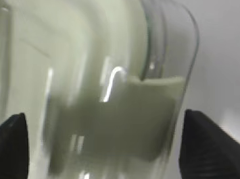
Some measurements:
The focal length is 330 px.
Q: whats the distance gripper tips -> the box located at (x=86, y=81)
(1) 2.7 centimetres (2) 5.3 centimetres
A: 1
